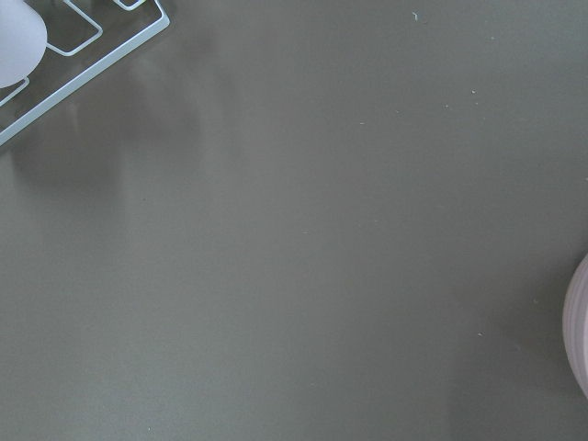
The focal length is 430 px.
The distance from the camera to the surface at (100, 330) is 0.41m.
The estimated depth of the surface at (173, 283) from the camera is 0.40m.
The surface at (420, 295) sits 0.38m from the camera.
